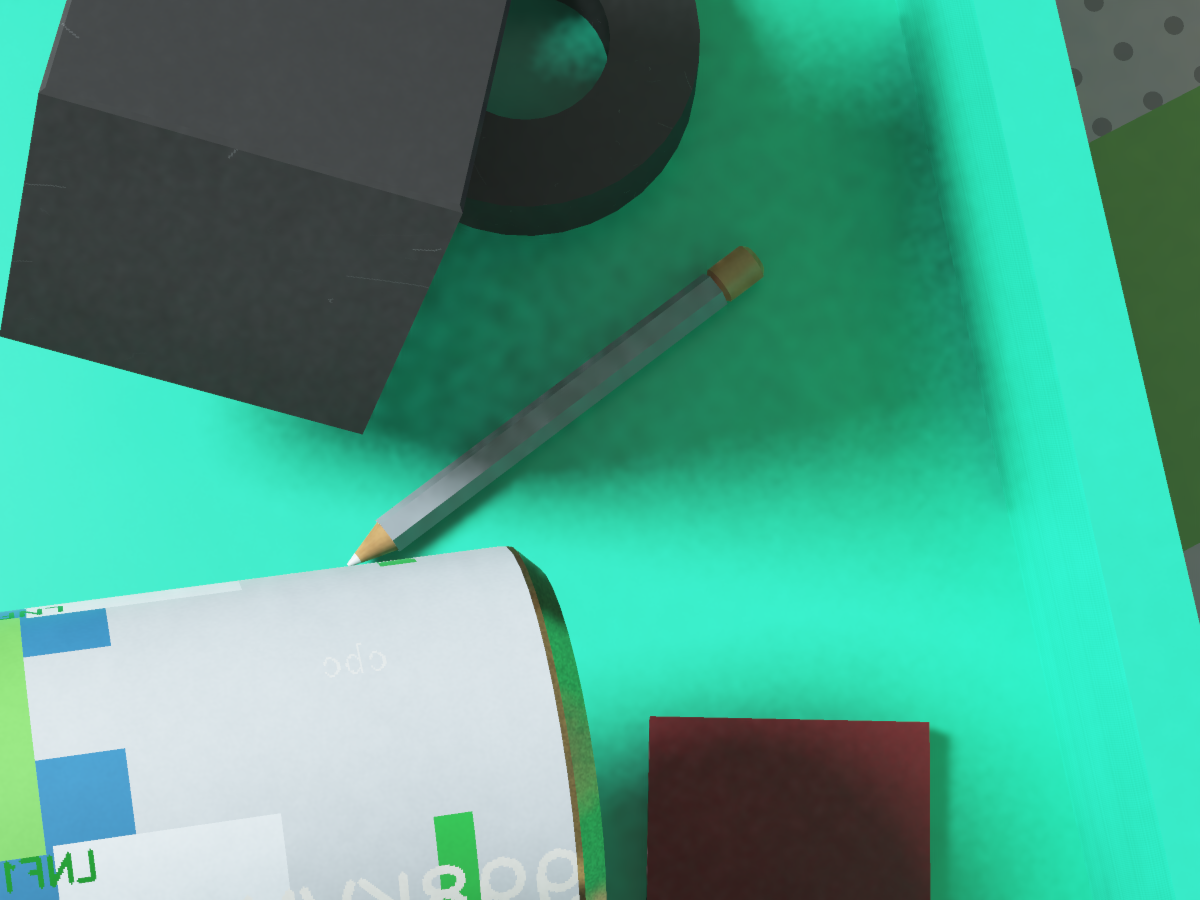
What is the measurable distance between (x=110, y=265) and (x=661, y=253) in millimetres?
127

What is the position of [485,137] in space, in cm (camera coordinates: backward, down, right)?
(-56.7, -5.8, -2.1)

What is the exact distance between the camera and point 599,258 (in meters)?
0.582

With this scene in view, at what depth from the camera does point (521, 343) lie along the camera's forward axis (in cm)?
57.8

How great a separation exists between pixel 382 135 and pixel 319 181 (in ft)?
0.039

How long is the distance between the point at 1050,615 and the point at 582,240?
0.377 ft

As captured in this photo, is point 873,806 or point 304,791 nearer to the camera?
point 304,791

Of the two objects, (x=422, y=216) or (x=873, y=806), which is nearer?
(x=422, y=216)

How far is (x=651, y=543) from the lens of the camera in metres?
0.570

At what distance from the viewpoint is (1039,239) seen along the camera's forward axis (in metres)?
0.509

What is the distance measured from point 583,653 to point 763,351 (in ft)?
0.221

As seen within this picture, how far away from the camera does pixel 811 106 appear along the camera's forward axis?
589mm

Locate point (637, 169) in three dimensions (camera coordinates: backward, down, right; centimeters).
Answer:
(-56.8, -5.2, 0.7)

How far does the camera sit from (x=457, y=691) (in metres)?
0.456

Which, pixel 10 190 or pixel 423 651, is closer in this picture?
pixel 423 651

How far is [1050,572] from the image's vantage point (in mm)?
541

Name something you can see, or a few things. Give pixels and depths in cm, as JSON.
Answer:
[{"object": "pencil", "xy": [561, 404], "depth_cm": 56.9}]

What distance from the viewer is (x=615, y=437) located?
57.5cm
